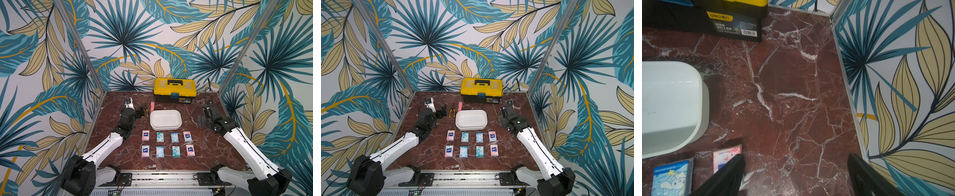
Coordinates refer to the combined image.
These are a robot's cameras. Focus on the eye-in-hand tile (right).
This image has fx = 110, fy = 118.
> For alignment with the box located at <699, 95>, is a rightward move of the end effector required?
No
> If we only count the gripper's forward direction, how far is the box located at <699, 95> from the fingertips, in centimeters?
13.5 cm
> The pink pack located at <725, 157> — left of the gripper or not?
Yes
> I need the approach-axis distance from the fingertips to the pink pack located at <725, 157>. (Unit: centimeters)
9.4 cm
